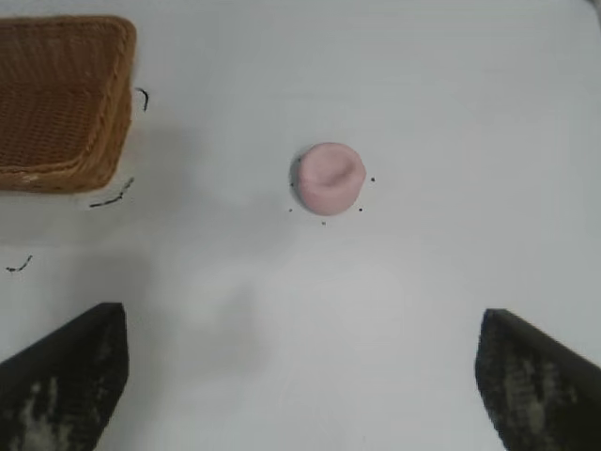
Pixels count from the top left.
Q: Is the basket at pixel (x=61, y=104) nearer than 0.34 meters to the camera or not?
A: no
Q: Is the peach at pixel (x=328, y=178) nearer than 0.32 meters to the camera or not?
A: no
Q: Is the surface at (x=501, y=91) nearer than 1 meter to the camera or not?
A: yes
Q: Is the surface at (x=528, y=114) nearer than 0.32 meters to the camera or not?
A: no
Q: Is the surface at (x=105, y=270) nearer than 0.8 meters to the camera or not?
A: yes
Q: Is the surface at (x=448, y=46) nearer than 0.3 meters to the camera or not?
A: no
